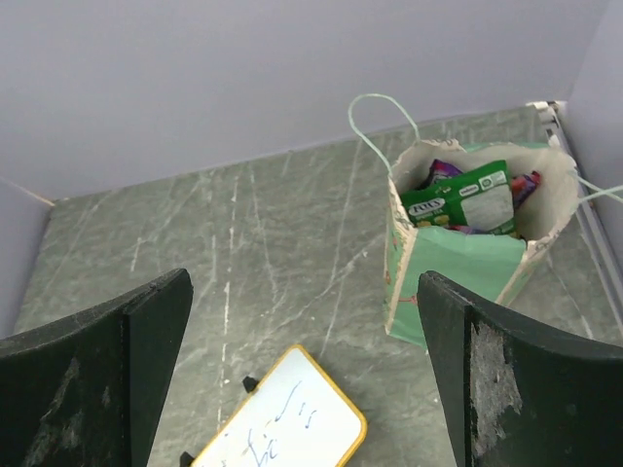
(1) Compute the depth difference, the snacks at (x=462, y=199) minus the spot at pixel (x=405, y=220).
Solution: by 8.4 cm
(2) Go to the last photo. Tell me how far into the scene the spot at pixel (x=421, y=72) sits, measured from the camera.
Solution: Looks like 64.8 cm.
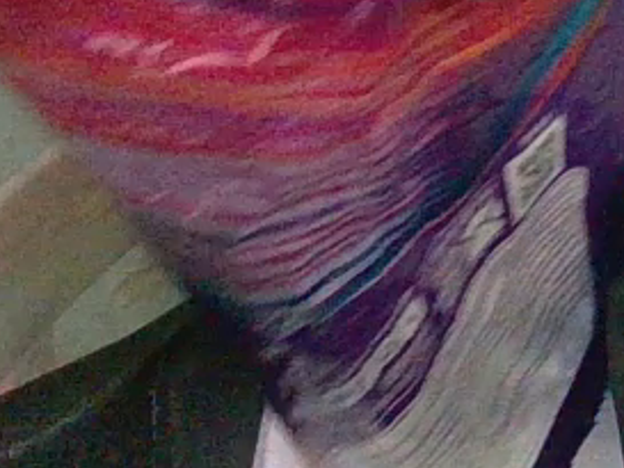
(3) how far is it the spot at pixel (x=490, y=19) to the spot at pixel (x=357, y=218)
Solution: Around 3.1 cm.
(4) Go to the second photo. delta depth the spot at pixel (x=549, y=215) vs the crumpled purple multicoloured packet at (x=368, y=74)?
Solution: By about 2.7 cm.
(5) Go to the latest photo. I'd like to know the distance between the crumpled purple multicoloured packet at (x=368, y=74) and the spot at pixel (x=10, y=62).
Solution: About 3.7 cm, straight-line.
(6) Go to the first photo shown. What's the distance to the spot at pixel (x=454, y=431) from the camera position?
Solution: 11.1 cm or so.
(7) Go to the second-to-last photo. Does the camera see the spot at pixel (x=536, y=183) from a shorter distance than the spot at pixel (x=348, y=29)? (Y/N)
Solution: Y
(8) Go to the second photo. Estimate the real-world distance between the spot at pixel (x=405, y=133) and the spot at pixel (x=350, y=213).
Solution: My estimate is 1.2 cm.
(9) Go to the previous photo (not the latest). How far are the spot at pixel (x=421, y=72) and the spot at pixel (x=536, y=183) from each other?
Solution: ~28.7 cm
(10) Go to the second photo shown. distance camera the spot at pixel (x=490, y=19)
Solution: Close to 11.2 cm.
